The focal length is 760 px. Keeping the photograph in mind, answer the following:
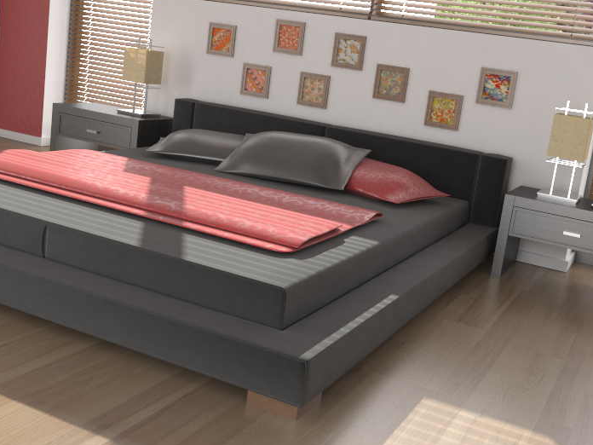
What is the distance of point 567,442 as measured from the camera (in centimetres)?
214

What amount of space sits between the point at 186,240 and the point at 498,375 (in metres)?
1.16

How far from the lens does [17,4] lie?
5716 millimetres

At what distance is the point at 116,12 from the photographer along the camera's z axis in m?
5.54

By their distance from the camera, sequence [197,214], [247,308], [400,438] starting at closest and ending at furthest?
[400,438], [247,308], [197,214]

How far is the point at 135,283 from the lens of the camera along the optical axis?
2.46 m

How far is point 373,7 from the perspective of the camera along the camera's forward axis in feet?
15.1

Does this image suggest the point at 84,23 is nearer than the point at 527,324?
No

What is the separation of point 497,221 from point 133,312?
234 cm

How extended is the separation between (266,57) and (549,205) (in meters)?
2.03

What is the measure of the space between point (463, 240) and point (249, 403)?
1794 mm

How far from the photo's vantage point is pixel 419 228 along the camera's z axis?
3.28 metres

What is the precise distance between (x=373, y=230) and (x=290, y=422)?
116 centimetres

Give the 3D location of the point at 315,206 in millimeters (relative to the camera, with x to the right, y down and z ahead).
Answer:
(82, -67, 3219)

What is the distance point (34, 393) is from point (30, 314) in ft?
1.89

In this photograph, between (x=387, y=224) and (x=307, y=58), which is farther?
(x=307, y=58)

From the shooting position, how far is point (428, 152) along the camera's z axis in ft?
13.5

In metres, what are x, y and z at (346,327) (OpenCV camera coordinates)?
(0.15, 0.32, 2.30)

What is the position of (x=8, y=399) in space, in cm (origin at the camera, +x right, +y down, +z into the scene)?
(-75, 46, 203)

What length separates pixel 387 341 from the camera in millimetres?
2744

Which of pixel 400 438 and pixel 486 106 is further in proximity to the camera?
pixel 486 106

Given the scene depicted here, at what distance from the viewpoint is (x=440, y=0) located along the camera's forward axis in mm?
4433

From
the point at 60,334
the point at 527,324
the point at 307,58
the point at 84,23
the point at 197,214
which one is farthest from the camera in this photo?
the point at 84,23
